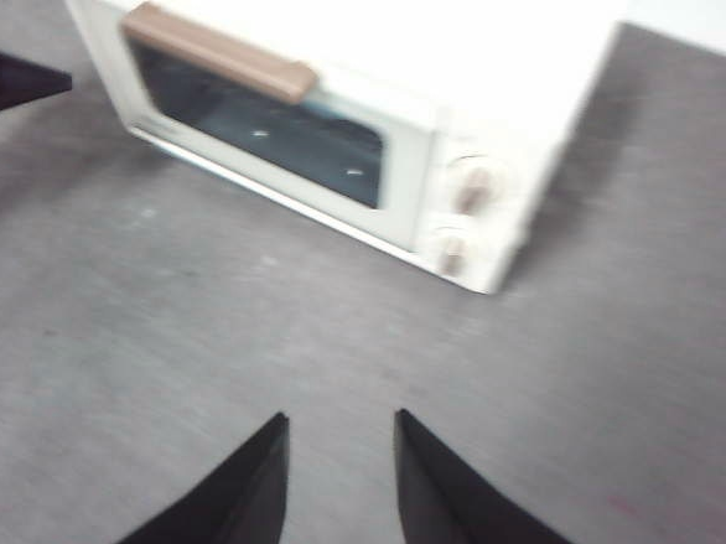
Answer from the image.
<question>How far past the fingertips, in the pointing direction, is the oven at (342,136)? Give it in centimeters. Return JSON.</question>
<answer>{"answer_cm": 30.7}</answer>
